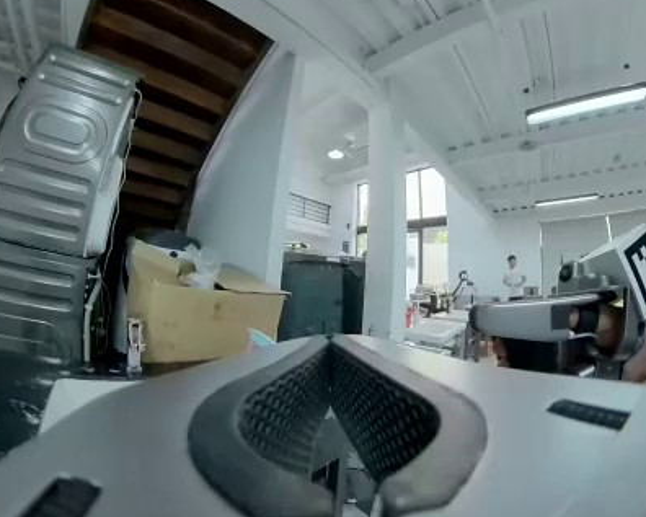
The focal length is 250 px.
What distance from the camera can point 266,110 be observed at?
154.4cm

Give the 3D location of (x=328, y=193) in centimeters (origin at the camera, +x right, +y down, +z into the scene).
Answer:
(11.9, -132.8, 487.9)

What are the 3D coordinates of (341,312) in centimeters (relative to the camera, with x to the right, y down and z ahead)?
(13.8, 40.0, 182.1)

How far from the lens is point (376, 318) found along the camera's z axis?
69.74 inches

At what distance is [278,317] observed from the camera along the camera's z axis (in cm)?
103.4

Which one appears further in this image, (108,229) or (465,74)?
(465,74)

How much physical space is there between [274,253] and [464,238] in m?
5.61

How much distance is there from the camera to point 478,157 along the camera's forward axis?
2739 millimetres

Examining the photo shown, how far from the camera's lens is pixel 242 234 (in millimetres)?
1515

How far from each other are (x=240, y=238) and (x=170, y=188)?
1451mm

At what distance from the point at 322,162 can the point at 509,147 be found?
334.0 centimetres

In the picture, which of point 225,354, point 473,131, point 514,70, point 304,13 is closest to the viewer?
point 225,354

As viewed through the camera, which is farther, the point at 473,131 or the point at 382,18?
the point at 473,131

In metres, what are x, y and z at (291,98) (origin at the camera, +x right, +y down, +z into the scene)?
(-0.204, -1.012, 1.352)

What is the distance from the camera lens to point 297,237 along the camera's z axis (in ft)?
14.75

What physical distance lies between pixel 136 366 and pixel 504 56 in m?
2.59

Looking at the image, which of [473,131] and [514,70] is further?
[473,131]

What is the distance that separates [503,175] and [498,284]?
8.575ft

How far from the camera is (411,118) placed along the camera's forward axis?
2140mm

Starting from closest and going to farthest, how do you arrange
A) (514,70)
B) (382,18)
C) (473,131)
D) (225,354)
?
1. (225,354)
2. (382,18)
3. (514,70)
4. (473,131)

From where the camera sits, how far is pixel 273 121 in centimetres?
144.1

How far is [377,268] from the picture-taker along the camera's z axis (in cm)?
180.4

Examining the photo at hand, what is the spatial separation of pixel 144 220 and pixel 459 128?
3.78 meters
